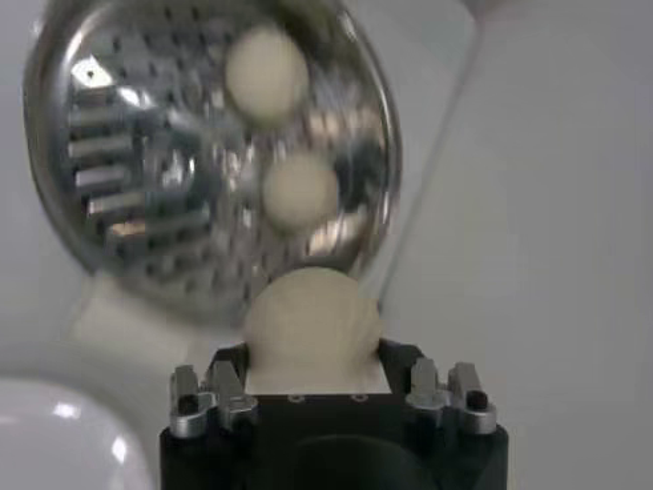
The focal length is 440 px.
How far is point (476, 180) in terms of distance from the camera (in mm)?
646

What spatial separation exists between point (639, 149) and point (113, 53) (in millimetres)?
522

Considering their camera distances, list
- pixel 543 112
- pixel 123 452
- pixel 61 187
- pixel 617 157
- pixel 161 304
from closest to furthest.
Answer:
pixel 61 187
pixel 161 304
pixel 123 452
pixel 617 157
pixel 543 112

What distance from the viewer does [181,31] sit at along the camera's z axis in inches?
14.87

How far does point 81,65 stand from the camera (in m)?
0.330

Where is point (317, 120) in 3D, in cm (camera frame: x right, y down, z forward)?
(-1.0, -12.2, 43.2)

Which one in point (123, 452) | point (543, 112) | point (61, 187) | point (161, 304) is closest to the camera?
point (61, 187)

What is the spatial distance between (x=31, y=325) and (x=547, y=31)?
783mm

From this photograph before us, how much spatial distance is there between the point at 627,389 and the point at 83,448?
1.698 feet

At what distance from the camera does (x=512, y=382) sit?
462 millimetres

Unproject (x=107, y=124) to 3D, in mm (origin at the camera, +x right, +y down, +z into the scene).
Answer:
(-175, -96, 338)

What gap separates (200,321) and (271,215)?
0.124 metres

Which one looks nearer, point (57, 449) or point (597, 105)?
point (57, 449)

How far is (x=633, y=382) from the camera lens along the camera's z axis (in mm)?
385

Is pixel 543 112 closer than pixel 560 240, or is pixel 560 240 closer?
pixel 560 240

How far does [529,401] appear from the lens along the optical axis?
1.441ft

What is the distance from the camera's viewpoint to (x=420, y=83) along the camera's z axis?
0.729 meters

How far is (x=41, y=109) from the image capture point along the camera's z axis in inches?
11.86

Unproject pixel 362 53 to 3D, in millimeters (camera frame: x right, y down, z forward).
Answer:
(31, -172, 400)

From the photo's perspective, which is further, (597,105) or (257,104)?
(597,105)

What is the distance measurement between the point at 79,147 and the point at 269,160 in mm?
163

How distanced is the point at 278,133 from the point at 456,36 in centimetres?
51.8

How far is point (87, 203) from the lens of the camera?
325mm
